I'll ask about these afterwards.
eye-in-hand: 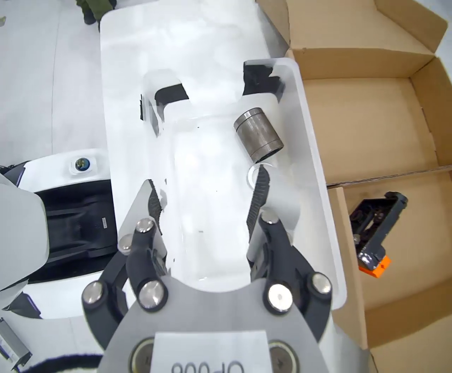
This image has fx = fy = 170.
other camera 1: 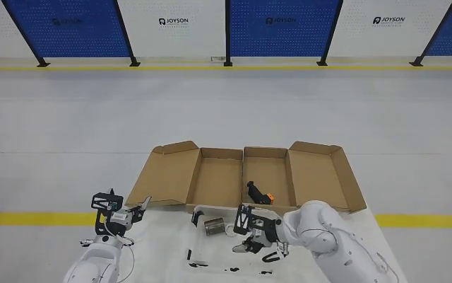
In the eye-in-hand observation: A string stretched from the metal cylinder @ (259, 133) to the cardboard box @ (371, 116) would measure 24.2 cm.
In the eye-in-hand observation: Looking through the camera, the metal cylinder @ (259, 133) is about 24.1 cm away.
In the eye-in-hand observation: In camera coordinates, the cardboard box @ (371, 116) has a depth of 29.9 cm.
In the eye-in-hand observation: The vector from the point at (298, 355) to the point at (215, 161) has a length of 25.7 cm.
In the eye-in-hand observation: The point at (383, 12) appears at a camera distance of 32.1 cm.
